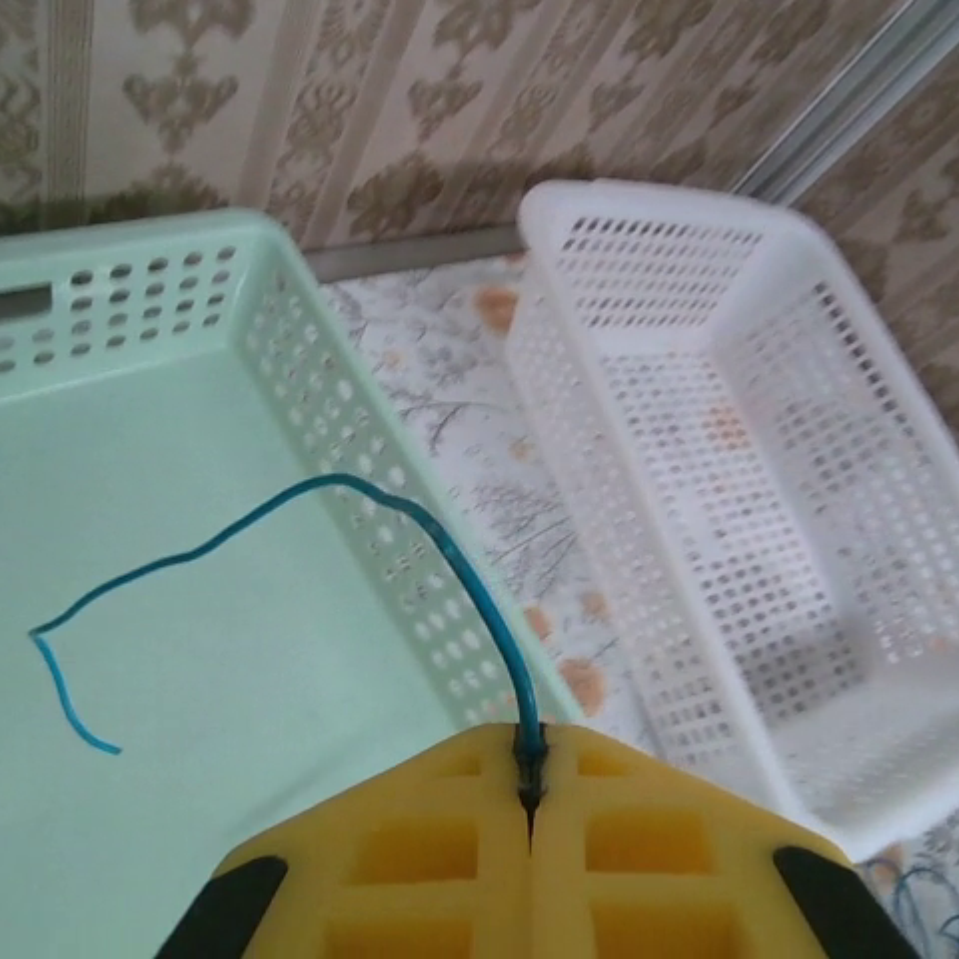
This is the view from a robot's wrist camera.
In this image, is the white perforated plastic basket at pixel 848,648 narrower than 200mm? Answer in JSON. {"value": false}
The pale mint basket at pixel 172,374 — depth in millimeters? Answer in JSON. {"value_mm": 368}
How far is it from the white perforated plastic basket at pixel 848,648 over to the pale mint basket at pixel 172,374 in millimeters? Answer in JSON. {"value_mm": 436}
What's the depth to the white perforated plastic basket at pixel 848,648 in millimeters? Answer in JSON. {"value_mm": 507}
